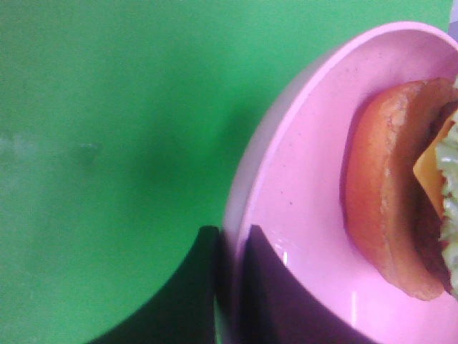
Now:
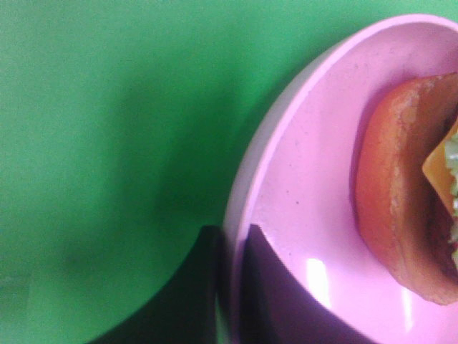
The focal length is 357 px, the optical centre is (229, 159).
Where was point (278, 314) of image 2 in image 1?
on the gripper
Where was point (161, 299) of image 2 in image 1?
on the gripper
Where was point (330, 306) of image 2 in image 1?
on the gripper
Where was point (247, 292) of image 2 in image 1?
on the gripper
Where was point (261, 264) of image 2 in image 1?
on the gripper
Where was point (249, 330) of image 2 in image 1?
on the gripper
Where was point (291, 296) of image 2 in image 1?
on the gripper
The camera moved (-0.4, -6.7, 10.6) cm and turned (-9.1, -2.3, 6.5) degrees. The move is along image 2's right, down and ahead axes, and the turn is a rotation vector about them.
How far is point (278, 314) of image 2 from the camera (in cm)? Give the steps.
Match in image 1: it moves with the camera, so can't triangulate
Depth by eye ≈ 7.7 cm
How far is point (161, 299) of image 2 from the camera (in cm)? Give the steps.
Match in image 1: it moves with the camera, so can't triangulate
Depth by eye ≈ 7.2 cm
